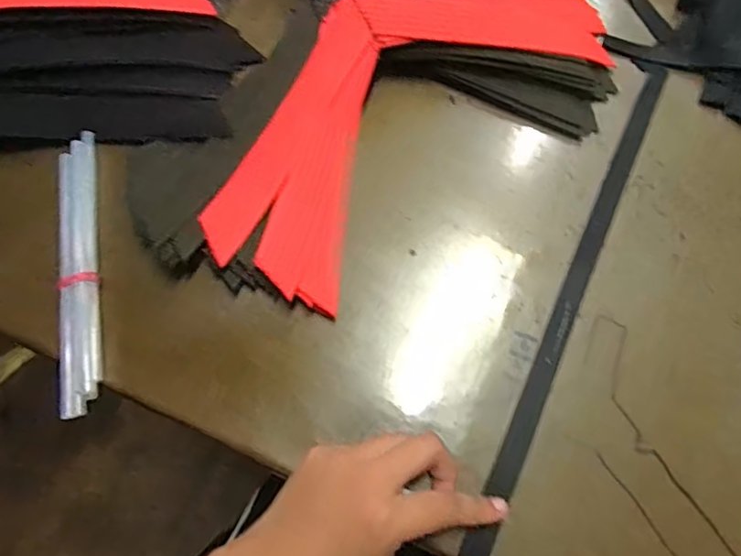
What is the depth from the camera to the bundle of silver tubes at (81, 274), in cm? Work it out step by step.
Edges: (78, 139), (81, 415)
True size across the line of sight ~ 18.2 cm
Size in pixels = sqrt((81 - 78)**2 + (415 - 139)**2) = 276 px
Focal length ~ 550 px
Distance from the camera = focal length * true size / size in pixels = 550 * 18.2 / 276 = 36.3 cm
